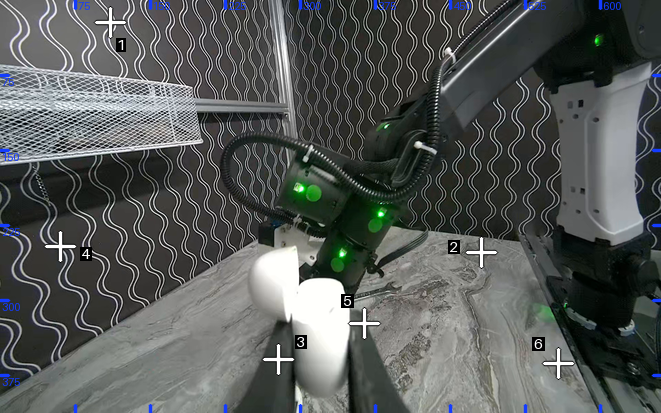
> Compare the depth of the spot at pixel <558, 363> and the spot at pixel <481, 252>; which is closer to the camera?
The spot at pixel <558, 363>.
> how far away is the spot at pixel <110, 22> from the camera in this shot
~463 mm.
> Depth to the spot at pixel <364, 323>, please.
~81 mm.
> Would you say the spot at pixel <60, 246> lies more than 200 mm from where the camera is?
Yes.
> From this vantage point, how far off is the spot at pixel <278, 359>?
~65 mm.
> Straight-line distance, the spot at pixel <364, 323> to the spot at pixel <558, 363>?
~407 mm.
